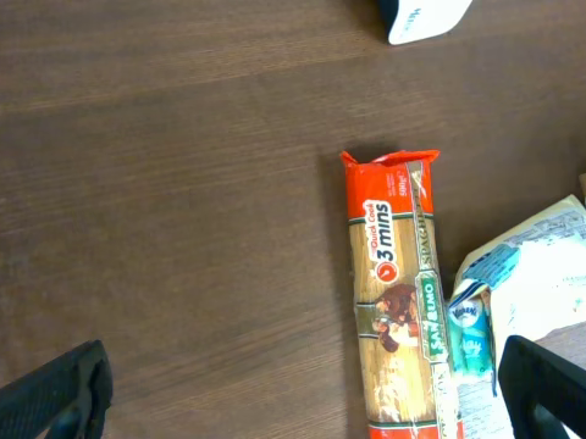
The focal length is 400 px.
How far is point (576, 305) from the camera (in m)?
0.37
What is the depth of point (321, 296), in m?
0.38
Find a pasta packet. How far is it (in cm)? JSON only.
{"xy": [410, 390], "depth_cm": 34.4}
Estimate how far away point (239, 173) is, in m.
0.38
